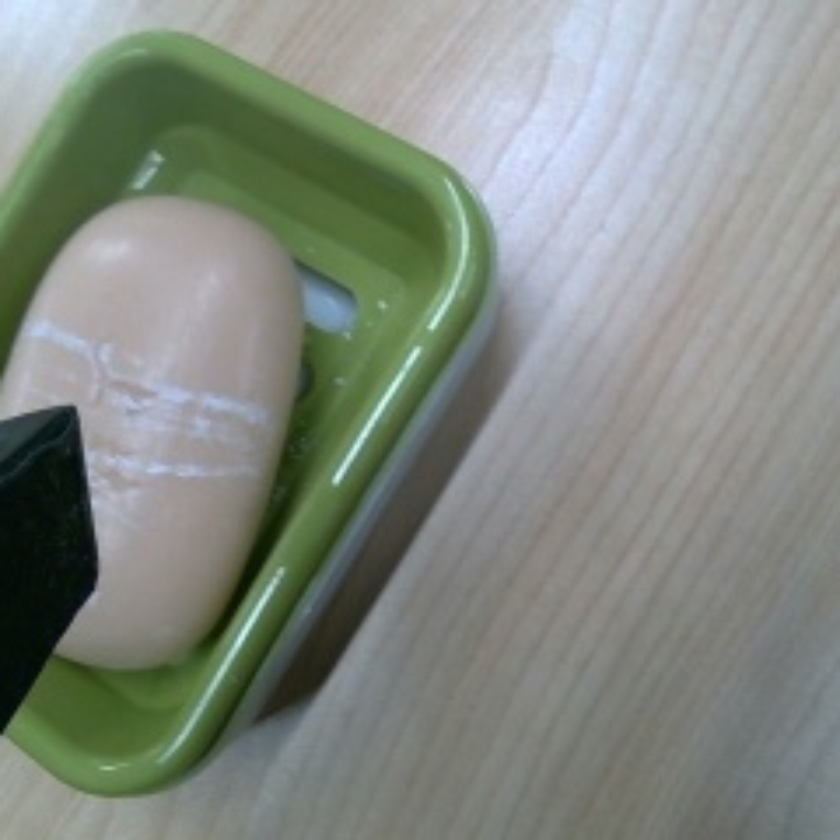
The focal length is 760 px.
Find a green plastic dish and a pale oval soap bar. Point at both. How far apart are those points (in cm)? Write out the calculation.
Green plastic dish: pixel (418, 351), depth ~ 12.9 cm
Pale oval soap bar: pixel (155, 421), depth ~ 13.5 cm
Gap across the image ~ 4.8 cm
Depth gap = 13.5 - 12.9 = 0.6 cm
Distance = sqrt(gap across the image**2 + depth gap**2) = sqrt(4.8**2 + 0.6**2) = 4.8 cm
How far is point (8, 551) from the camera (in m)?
0.07
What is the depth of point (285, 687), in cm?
16.4
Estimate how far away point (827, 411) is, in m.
0.15
